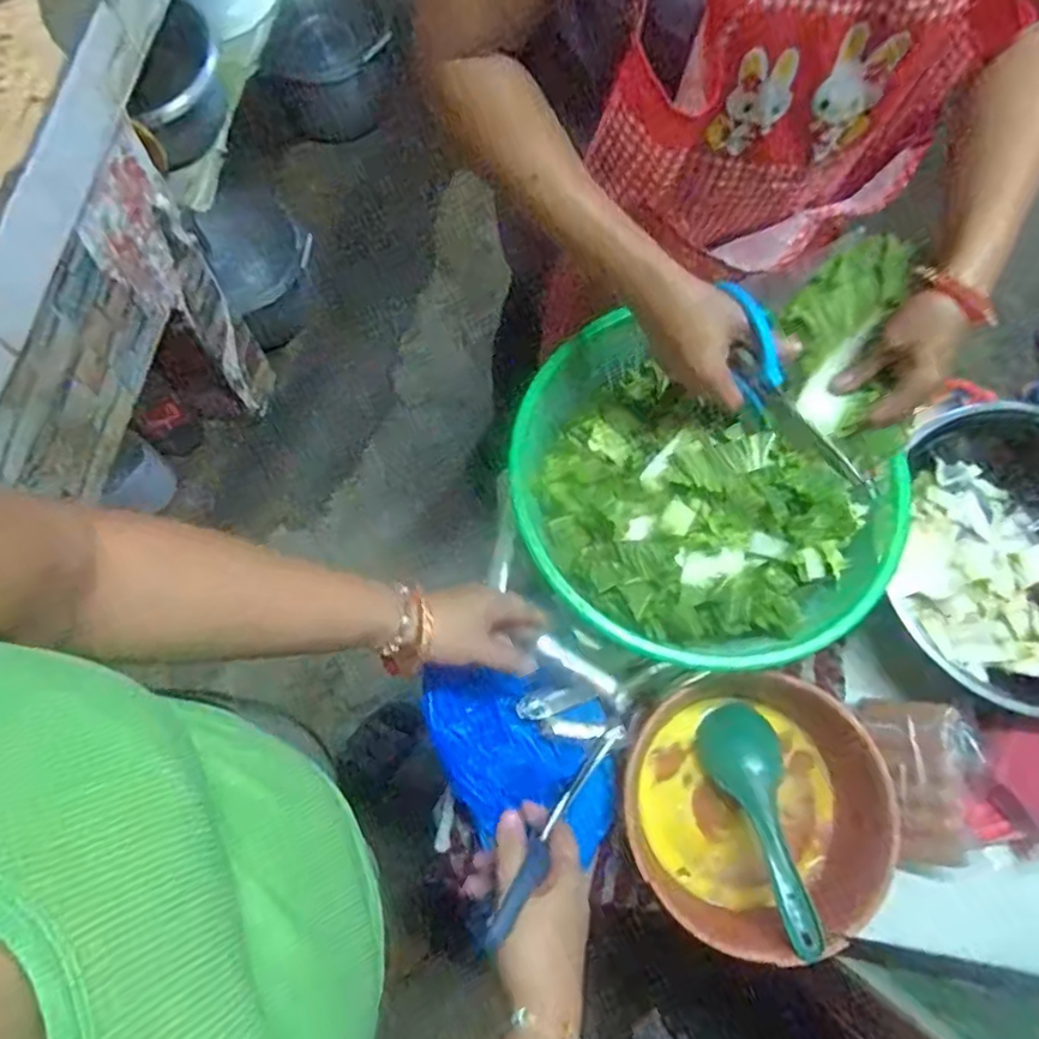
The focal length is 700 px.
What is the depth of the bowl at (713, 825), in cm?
59.2
